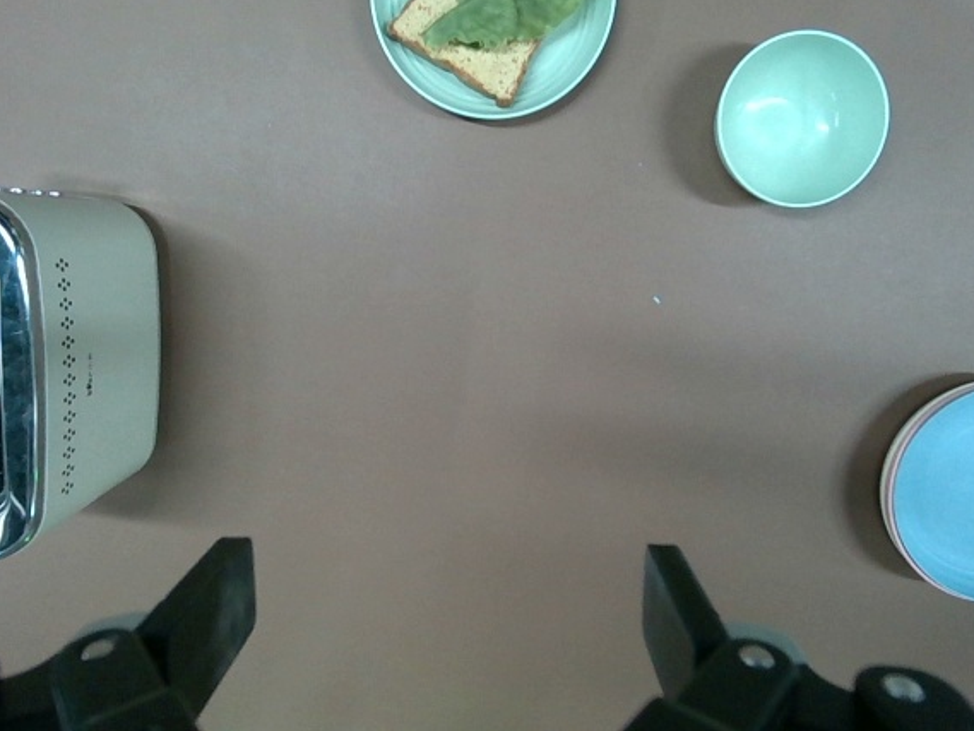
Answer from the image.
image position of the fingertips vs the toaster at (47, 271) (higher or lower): lower
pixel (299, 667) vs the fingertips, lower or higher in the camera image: lower
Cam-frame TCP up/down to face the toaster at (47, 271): up
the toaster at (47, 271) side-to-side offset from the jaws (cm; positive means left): 28.2
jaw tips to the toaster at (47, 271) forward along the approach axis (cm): 27.4
